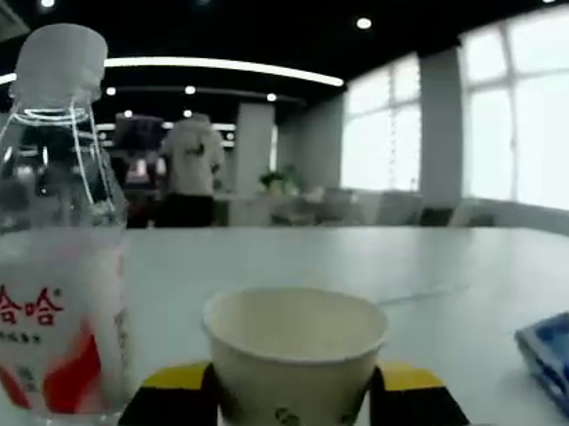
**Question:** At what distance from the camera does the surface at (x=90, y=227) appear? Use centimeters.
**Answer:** around 7 centimeters

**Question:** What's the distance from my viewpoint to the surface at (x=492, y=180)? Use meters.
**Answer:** around 2.16 meters

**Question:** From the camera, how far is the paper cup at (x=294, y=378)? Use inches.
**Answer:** around 3 inches

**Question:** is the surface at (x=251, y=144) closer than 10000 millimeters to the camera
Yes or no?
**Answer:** yes

